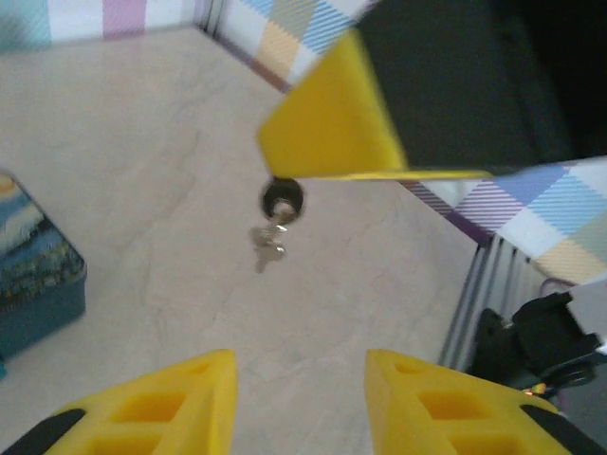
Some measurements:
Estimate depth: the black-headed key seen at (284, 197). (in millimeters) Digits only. 109
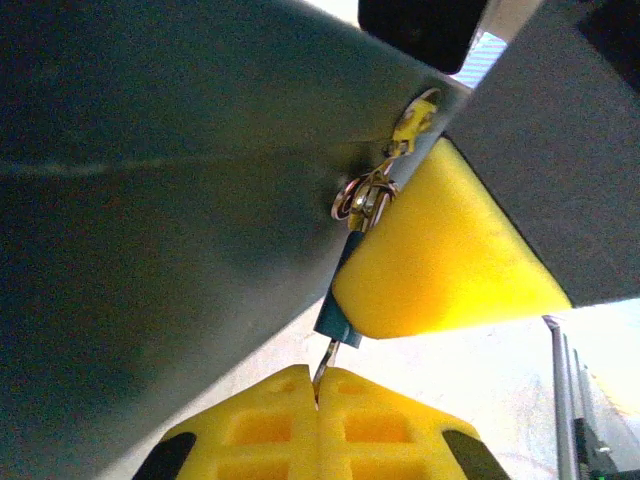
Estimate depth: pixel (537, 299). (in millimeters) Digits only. 67
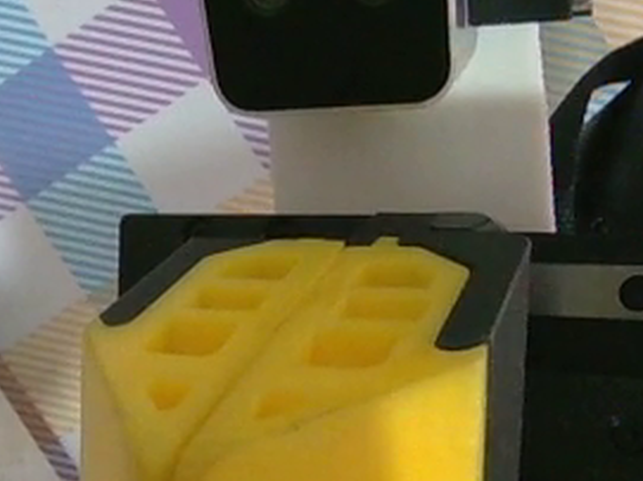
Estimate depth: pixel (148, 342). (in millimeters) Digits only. 108
